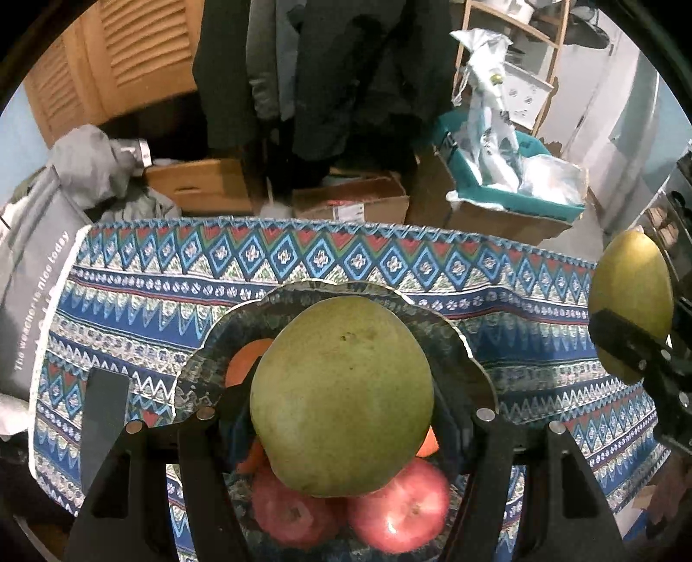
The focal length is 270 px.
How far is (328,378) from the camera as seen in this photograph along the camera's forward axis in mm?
74

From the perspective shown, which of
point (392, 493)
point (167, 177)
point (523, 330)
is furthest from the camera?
point (167, 177)

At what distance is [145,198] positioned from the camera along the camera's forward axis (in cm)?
55.4

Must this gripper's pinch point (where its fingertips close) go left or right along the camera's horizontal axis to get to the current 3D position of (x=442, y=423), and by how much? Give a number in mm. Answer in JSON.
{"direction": "right", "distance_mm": 34}

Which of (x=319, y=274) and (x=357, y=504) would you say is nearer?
(x=357, y=504)

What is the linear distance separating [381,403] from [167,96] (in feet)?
2.24

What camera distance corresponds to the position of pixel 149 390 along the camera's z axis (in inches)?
7.74

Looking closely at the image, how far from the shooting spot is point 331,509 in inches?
4.93

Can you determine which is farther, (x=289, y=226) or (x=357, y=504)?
(x=289, y=226)

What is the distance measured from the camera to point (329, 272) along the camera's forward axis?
25.5 cm

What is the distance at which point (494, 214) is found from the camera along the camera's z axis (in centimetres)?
42.2

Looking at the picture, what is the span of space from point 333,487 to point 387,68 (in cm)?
56.5

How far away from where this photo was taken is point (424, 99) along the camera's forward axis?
0.38 m

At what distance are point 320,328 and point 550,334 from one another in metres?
0.29

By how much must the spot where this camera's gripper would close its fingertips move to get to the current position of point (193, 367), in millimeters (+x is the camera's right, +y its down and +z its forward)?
(-121, 27, 52)

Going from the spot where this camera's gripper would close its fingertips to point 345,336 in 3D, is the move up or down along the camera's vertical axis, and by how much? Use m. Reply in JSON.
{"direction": "up", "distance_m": 0.020}

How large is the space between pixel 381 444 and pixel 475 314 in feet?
0.65

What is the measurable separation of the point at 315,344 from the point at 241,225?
22.3 cm

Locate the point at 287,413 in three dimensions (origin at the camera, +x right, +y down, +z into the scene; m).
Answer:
(-0.017, 0.036, 0.072)

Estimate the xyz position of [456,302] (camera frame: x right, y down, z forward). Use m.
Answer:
(0.110, 0.011, 0.245)

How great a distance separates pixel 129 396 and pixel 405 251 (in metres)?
0.33

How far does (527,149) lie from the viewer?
0.52m

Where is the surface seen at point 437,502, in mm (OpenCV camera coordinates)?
(59, 134, 121)

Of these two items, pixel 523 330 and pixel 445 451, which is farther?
pixel 523 330

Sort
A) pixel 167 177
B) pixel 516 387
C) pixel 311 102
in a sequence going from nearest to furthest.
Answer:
pixel 516 387, pixel 311 102, pixel 167 177

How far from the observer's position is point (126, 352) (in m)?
0.21

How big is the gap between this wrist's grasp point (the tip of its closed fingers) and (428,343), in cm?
9.0
